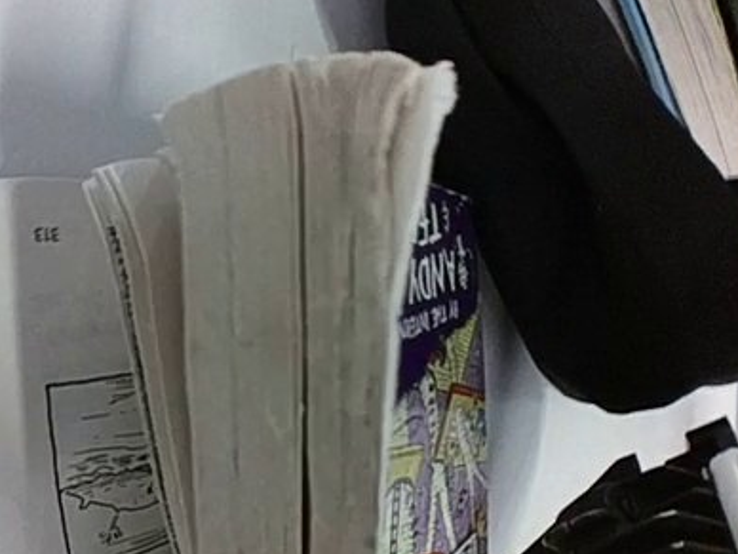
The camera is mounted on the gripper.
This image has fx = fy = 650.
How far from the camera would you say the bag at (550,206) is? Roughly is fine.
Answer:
17 cm
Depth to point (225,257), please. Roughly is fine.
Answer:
6 cm
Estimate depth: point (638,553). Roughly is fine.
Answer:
9 cm
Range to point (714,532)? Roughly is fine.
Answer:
9 cm
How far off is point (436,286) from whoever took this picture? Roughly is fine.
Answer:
16 cm
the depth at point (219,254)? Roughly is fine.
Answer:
6 cm
